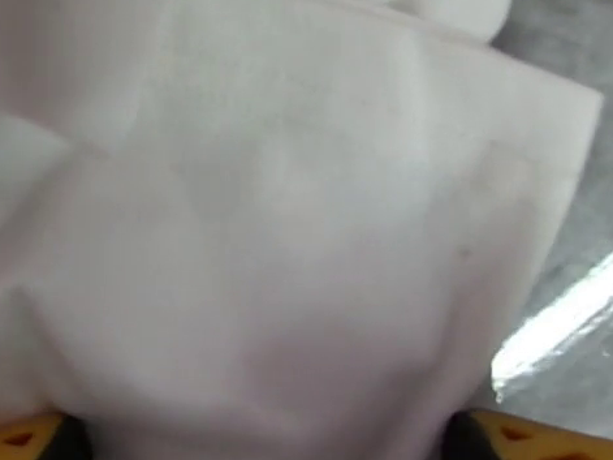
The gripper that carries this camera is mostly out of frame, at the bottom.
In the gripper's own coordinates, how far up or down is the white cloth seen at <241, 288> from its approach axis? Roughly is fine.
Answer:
The up/down move of the end effector in its own frame that lines it up with the white cloth seen at <241, 288> is 3 centimetres up.
